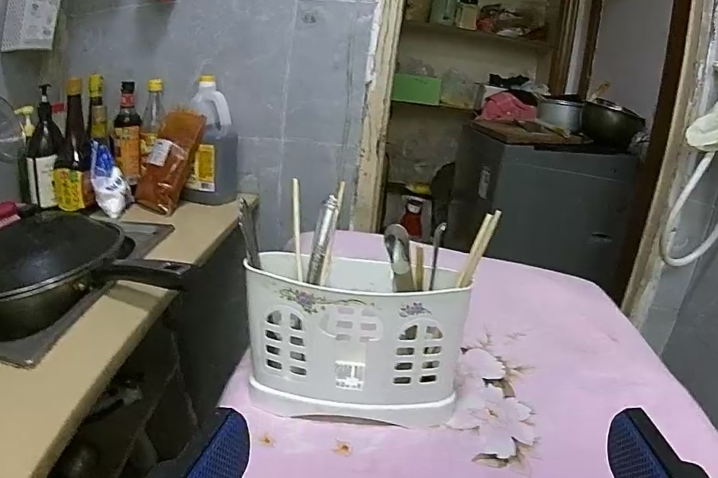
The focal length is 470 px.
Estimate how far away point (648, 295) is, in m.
1.11
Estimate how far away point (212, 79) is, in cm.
78.1
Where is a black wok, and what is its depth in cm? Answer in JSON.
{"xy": [29, 271], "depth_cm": 45.6}
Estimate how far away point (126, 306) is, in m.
0.49
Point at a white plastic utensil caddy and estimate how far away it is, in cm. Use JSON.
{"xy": [351, 347], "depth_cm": 36.2}
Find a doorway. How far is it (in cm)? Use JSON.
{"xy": [414, 147], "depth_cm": 213.6}
